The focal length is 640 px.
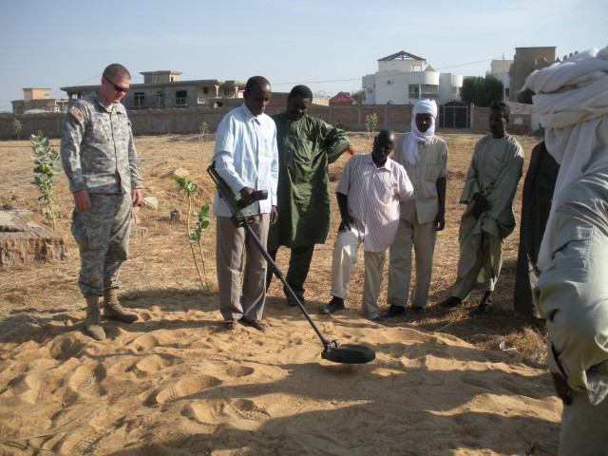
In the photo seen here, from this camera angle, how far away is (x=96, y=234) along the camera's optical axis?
15.0ft

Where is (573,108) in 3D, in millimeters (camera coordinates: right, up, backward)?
(830, 367, -1983)

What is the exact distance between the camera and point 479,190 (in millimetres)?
5852

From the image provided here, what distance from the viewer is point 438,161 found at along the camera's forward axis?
5734 millimetres

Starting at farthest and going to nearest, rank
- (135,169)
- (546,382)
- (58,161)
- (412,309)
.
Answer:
(58,161), (412,309), (135,169), (546,382)

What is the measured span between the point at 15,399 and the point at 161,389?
0.86 metres

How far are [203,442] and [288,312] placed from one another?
2477mm

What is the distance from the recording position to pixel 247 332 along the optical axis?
477 centimetres

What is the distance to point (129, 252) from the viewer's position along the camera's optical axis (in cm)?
791

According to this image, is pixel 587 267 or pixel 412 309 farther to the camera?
pixel 412 309

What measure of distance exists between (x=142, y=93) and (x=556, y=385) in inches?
1787

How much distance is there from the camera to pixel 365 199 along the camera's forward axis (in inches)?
213

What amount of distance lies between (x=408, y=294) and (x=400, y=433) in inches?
105

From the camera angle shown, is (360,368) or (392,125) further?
(392,125)

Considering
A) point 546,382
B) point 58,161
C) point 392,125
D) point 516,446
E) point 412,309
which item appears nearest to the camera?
point 516,446

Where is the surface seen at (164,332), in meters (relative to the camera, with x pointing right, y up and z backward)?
(-1.02, -0.77, -4.71)

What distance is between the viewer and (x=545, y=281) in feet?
5.75

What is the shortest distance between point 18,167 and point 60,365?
1499 centimetres

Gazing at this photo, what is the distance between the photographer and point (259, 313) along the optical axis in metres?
4.94

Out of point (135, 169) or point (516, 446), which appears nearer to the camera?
point (516, 446)

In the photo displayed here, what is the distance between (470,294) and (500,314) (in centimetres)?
66

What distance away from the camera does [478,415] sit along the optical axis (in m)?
3.42

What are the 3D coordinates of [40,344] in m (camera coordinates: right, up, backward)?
(-1.87, -0.82, -4.56)
